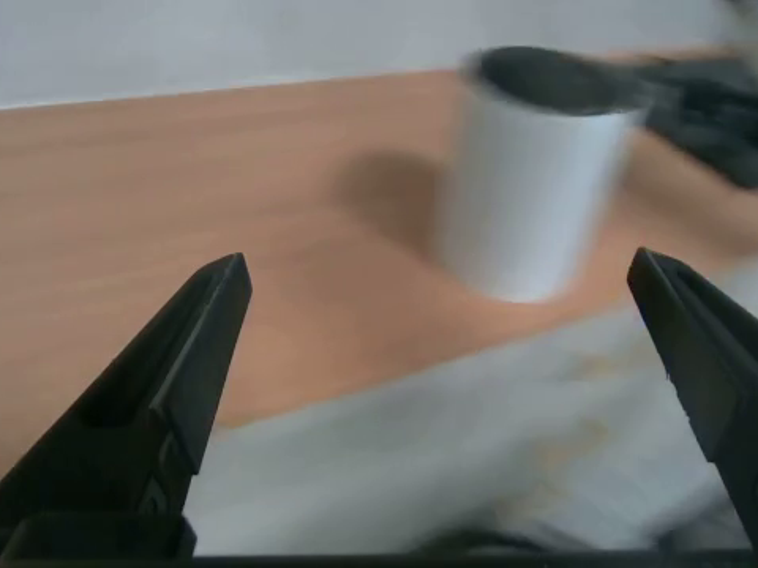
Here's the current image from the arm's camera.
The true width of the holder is 13.5 cm.
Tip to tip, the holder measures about 22.7 cm.
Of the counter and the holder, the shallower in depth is the holder.
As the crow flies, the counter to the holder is 42.5 cm.
